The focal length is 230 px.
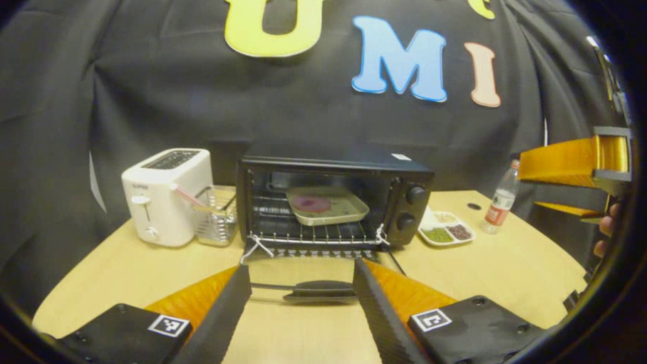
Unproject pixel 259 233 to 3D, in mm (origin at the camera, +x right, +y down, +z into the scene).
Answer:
(-129, 123, 448)

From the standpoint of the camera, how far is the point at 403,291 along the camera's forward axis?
0.107 metres

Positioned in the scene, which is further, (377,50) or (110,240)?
(377,50)

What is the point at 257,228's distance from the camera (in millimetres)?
463

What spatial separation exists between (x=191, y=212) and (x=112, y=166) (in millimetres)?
570

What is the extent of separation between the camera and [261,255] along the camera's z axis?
43.3 cm

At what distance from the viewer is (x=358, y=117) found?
0.714 metres

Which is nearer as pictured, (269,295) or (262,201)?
(269,295)

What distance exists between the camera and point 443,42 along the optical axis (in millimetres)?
636

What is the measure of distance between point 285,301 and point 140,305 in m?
0.250

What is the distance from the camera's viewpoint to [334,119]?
70.7 cm

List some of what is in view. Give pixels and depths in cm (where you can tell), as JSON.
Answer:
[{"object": "black electric oven", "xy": [336, 196], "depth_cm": 56.6}, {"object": "wire basket", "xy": [215, 216]}, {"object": "plastic bottle", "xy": [500, 198]}, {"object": "white toaster", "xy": [167, 195], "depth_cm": 34.5}, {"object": "door handle", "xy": [318, 291], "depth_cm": 33.0}, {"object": "wooden table", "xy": [301, 360]}]

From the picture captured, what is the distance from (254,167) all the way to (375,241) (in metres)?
0.295

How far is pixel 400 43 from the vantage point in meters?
0.629

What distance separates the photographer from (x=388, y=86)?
2.244 feet

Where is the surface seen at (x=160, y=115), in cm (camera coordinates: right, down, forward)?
(-54.7, -25.2, 59.6)

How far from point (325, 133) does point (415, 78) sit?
405 mm

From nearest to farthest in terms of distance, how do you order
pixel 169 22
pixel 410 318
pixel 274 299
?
1. pixel 410 318
2. pixel 274 299
3. pixel 169 22
